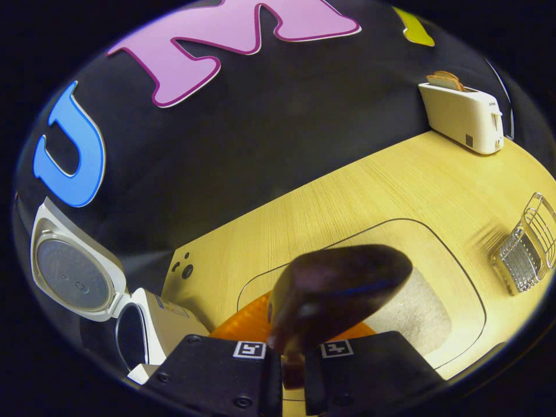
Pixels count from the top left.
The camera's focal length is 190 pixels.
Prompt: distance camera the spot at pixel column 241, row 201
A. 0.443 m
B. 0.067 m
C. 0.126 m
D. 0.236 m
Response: A. 0.443 m

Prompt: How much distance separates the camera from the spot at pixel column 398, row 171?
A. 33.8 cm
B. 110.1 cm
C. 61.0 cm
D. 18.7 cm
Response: A. 33.8 cm

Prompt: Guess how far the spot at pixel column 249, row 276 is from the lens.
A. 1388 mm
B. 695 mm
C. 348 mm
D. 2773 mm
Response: C. 348 mm

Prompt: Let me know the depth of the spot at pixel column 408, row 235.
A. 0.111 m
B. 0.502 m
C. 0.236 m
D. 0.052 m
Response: C. 0.236 m

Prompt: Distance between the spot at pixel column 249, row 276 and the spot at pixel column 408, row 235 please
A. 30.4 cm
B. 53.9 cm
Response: A. 30.4 cm

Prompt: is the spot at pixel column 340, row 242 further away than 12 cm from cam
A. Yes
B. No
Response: A. Yes

